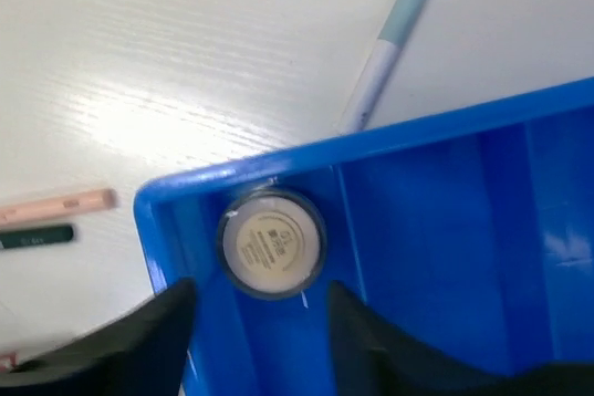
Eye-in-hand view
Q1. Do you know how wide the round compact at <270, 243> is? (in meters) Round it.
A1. Somewhere near 0.06 m.

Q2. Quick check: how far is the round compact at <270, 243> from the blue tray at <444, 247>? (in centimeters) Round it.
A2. Best guess: 10 cm.

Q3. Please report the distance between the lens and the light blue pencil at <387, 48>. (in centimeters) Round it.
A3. About 24 cm from the camera.

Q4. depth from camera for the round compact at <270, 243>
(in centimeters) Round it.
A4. 24 cm or so.

